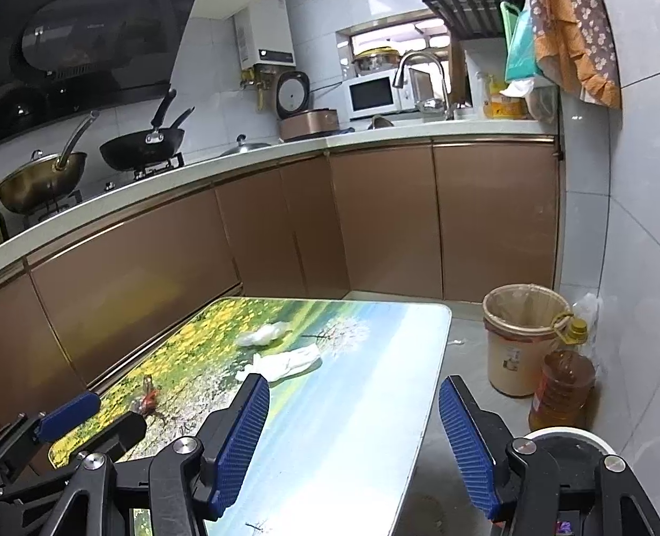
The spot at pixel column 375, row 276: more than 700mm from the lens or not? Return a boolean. True
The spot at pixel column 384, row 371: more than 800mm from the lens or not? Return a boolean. False
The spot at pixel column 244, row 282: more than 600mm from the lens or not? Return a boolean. True
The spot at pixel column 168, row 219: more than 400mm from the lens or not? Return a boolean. True
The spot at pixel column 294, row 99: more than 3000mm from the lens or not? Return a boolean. False
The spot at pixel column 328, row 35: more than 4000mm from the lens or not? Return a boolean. False
